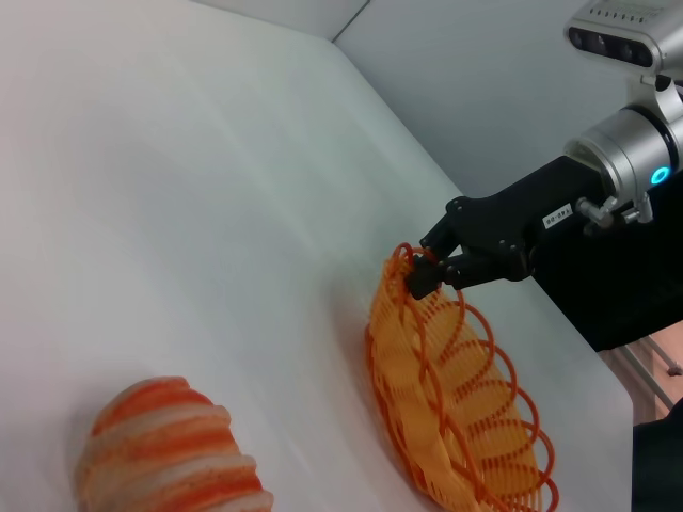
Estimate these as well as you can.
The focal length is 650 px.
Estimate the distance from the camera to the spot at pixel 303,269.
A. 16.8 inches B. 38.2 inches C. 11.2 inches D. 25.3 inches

A

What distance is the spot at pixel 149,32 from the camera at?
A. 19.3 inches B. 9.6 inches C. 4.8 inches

A

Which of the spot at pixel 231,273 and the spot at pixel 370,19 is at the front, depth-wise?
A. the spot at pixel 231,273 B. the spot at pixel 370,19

A

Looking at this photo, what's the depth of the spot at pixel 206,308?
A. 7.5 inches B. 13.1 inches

B

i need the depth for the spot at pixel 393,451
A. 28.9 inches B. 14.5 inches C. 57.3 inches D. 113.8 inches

B

